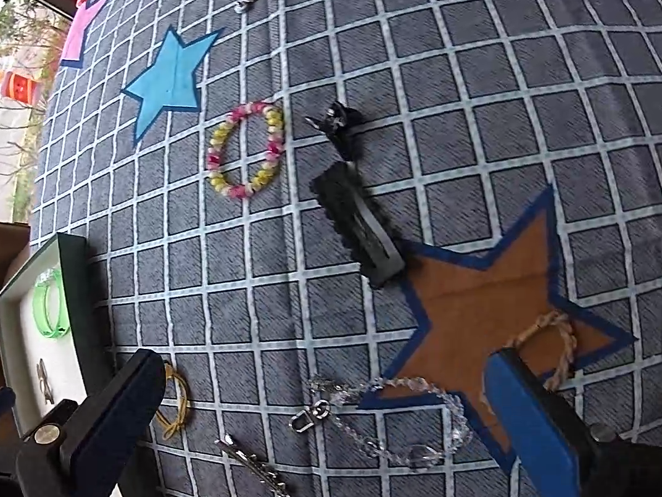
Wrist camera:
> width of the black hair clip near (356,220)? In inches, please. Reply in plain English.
For the black hair clip near (356,220), the width is 1.0 in.
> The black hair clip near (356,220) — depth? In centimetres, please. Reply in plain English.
From where the picture was taken, the black hair clip near (356,220) is about 22.4 cm away.
